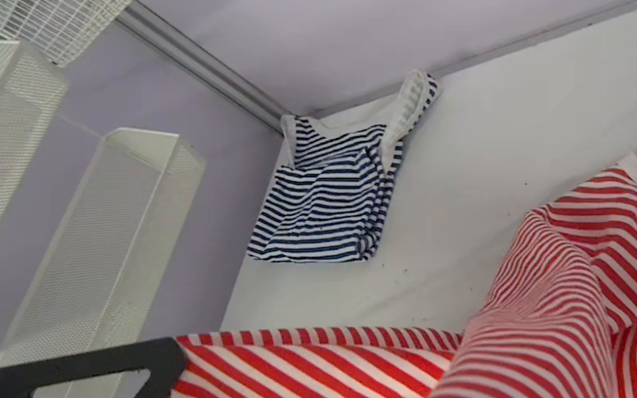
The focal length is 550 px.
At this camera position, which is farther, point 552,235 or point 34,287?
point 34,287

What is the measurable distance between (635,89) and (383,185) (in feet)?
0.889

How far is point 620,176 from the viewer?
36.5cm

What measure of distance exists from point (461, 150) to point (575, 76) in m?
0.128

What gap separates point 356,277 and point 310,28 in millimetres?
295

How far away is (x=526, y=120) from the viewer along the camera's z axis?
50.3 centimetres

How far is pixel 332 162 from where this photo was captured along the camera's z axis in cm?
68.8

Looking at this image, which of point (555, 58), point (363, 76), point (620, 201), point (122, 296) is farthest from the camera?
point (363, 76)

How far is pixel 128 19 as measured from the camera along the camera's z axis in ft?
2.476

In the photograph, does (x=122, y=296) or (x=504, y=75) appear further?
(x=122, y=296)

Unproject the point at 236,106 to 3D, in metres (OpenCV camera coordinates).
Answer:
(-0.118, -0.131, 0.859)

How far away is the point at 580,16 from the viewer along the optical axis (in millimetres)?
530

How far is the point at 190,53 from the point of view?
0.799m

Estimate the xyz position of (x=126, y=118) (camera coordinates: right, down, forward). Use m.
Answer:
(-0.248, -0.100, 0.770)

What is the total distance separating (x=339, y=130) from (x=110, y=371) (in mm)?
555

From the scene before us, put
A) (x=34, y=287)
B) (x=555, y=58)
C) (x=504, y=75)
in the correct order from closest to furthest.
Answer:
(x=555, y=58)
(x=504, y=75)
(x=34, y=287)

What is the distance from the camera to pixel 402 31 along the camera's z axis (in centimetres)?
63.8

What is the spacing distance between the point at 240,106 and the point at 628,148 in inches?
22.86

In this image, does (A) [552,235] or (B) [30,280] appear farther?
(B) [30,280]

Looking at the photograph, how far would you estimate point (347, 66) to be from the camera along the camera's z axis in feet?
2.397

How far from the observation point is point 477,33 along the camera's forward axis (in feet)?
1.968

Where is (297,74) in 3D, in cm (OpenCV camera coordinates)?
(-2.4, -16.4, 78.6)

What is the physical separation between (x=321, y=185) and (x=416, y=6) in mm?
224
